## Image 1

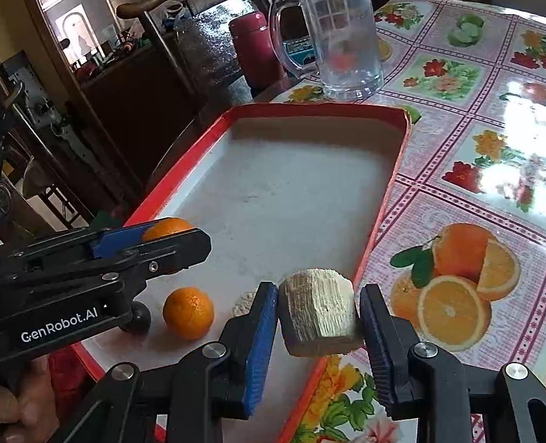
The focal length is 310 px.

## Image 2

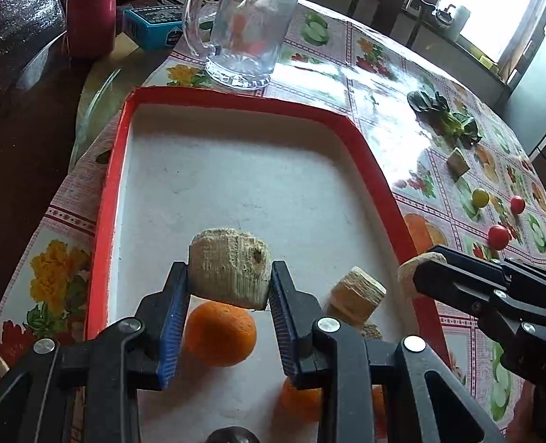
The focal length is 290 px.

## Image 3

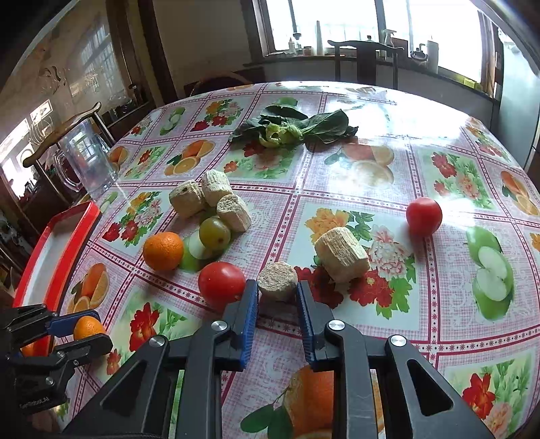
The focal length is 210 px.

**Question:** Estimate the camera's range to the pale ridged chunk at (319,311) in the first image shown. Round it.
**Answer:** 10cm

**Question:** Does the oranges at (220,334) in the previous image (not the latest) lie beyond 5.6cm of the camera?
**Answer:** Yes

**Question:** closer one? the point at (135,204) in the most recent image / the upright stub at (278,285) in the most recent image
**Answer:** The upright stub at (278,285) in the most recent image

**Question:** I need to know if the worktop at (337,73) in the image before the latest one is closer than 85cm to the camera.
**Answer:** Yes

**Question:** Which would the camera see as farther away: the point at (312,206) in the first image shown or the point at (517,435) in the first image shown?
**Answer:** The point at (312,206) in the first image shown

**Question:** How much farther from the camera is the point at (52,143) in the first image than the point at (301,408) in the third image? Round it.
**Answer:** 85cm

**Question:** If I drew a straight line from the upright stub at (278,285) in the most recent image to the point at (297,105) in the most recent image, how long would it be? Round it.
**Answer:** 31cm

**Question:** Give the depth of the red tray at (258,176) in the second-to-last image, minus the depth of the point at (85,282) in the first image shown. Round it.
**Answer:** 12cm

